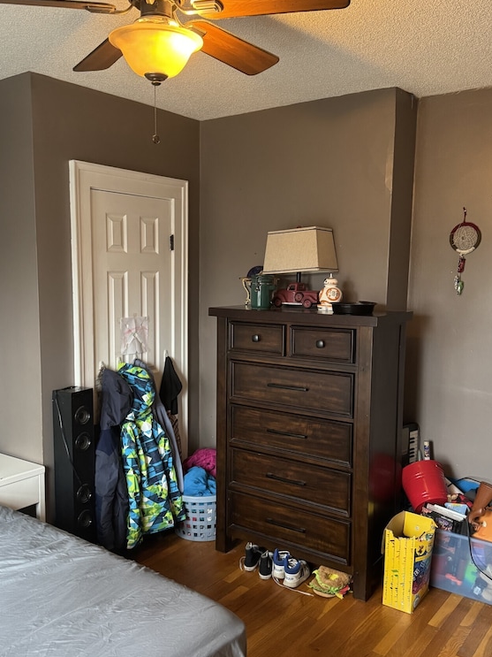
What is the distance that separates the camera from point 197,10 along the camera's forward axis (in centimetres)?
156

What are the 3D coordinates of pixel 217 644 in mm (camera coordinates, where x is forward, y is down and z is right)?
(1566, 846, -76)

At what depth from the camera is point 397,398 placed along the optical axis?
9.69 ft

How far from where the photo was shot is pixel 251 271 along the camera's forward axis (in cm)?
344

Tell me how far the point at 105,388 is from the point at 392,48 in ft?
6.81

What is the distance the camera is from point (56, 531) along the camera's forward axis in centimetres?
216

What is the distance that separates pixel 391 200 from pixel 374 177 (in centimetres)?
16

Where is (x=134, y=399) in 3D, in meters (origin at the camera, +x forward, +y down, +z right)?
(3.17, 0.38, -0.60)

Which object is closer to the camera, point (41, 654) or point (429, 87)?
point (41, 654)

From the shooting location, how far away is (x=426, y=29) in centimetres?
225

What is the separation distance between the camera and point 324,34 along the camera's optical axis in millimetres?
2296

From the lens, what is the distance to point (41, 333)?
288 centimetres

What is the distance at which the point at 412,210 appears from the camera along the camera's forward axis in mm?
3288

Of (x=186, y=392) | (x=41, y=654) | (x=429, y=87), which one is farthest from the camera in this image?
(x=186, y=392)

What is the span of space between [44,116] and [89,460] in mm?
1701

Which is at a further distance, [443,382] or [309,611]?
[443,382]

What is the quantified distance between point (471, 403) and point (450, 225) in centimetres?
96

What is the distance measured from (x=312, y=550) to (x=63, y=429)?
4.49 feet

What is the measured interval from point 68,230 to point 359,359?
1.58 meters

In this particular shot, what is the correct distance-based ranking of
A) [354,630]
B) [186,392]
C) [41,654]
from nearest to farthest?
1. [41,654]
2. [354,630]
3. [186,392]

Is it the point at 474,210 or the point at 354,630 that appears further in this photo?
the point at 474,210

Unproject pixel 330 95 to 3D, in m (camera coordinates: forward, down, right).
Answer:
(3.17, -1.23, 0.45)

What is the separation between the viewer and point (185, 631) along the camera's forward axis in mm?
1571
